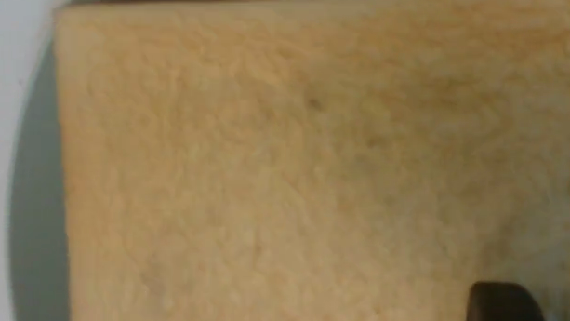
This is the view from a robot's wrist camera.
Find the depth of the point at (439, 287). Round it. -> about 5 inches
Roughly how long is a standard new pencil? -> A standard new pencil is about 19 centimetres long.
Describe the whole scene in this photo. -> A blurry close-up shows what looks like a slice of bread or toast, pale golden-brown with a mottled surface, filling most of the view. A curved grey surface, perhaps a plate, shows along the left side against a paler background. A dark rounded tip, probably part of the gripper, pokes in at the bottom right.
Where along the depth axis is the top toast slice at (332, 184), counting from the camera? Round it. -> about 5 inches
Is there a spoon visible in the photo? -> No, there is no spoon visible in the photo.
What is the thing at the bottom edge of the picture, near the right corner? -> It is a dark, rounded tip, most likely one of the gripper's fingers.
